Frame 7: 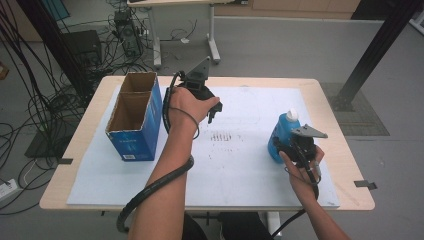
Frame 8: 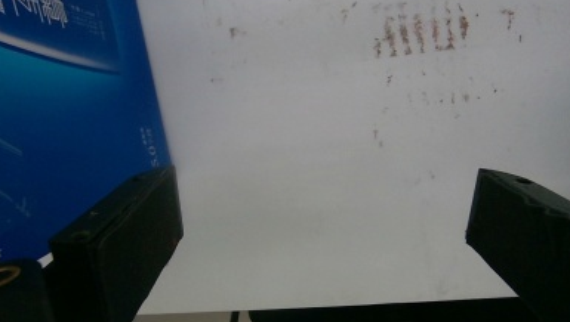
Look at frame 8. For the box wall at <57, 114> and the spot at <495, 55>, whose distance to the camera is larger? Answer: the spot at <495, 55>
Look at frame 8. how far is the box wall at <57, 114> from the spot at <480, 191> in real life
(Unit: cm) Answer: 19.6cm
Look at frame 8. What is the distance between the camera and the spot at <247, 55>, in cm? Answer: 26.4cm
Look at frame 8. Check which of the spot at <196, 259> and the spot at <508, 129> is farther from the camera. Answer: the spot at <196, 259>
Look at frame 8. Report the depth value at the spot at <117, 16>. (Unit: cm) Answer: 23.3cm
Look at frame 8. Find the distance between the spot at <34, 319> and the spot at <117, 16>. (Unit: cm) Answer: 23.6cm
